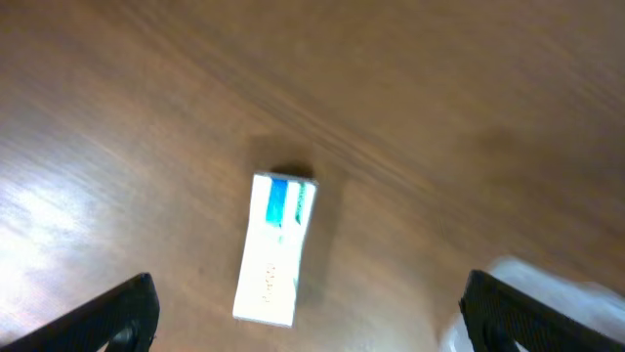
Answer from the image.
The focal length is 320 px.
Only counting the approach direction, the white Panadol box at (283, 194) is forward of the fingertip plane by 14 cm.
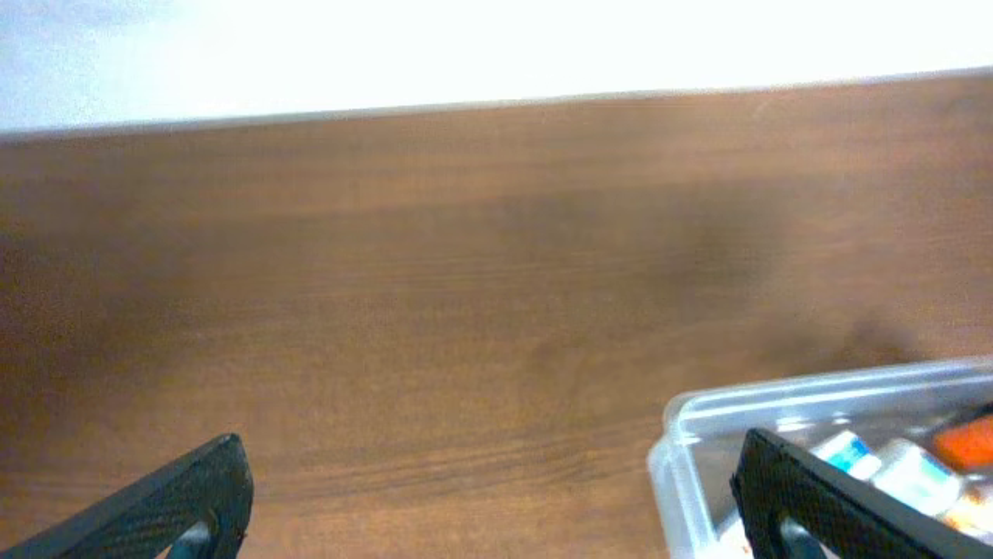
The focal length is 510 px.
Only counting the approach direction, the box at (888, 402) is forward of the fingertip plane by 22 cm.
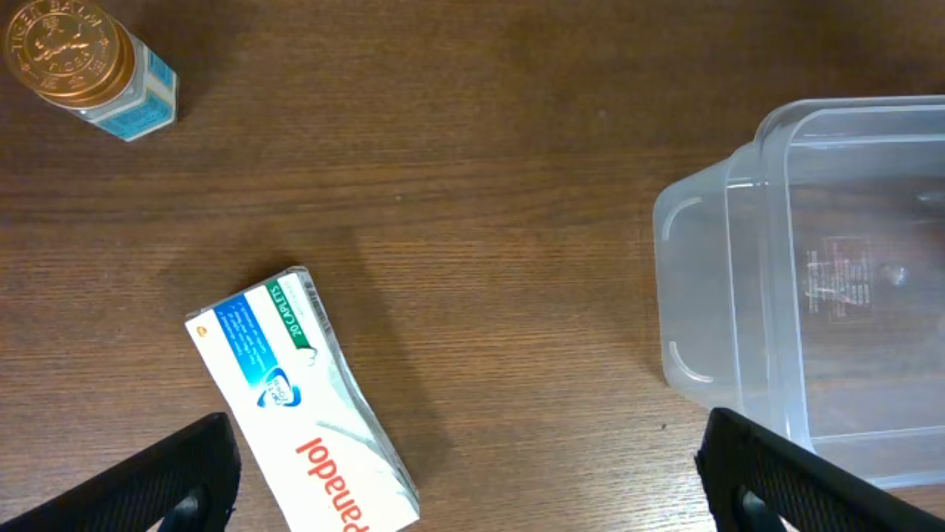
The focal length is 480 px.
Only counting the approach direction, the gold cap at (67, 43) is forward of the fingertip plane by 12 cm.
